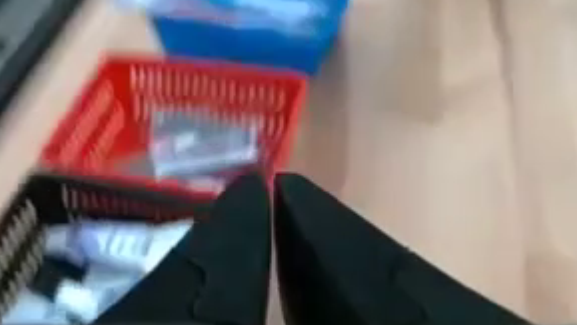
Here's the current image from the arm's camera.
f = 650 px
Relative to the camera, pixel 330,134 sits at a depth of 48 cm.
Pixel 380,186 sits 44 cm from the camera.
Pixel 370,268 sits 7 cm from the camera.
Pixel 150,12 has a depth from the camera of 49 cm.
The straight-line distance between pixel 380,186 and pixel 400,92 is 10 cm.
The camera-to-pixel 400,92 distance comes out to 51 cm.
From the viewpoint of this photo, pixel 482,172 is 45 cm away.
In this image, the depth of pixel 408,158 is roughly 46 cm.
